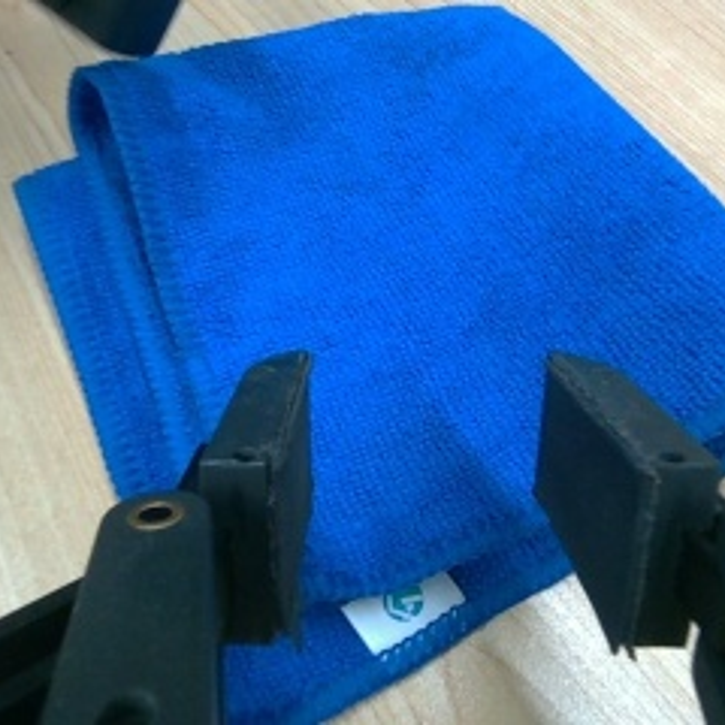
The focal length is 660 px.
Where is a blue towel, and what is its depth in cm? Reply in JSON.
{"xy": [364, 188], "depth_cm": 16.7}
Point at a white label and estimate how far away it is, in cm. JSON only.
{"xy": [391, 614], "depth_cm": 12.6}
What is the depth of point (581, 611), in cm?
13.1
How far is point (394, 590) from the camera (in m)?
0.121
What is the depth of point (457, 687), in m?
0.125
